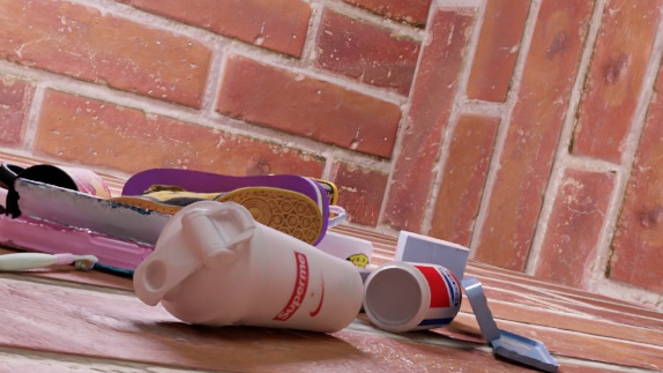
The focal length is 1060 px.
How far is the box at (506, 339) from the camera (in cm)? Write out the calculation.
Edges: (460, 281), (555, 372)
Real span across the view: about 14.0 cm
Span in pixels = sqrt((555 - 460)^2 + (372 - 281)^2) = 132 px
Distance from the camera = focal length * real span / span in pixels = 1060 * 14.0 / 132 = 112.4 cm
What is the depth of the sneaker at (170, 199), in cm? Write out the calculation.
Edges: (111, 197), (319, 239)
Real span across the view: about 22.4 cm
Span in pixels = sqrt((319 - 111)^2 + (239 - 197)^2) = 212 px
Distance from the camera = focal length * real span / span in pixels = 1060 * 22.4 / 212 = 112.0 cm
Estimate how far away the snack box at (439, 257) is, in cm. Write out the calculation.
Edges: (397, 246), (466, 266)
Real span across the view: about 8.8 cm
Span in pixels = sqrt((466 - 397)^2 + (266 - 246)^2) = 72 px
Distance from the camera = focal length * real span / span in pixels = 1060 * 8.8 / 72 = 129.6 cm
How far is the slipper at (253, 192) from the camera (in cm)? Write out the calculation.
Edges: (132, 175), (331, 224)
Real span across the view: about 23.3 cm
Span in pixels = sqrt((331 - 132)^2 + (224 - 175)^2) = 205 px
Distance from the camera = focal length * real span / span in pixels = 1060 * 23.3 / 205 = 120.5 cm
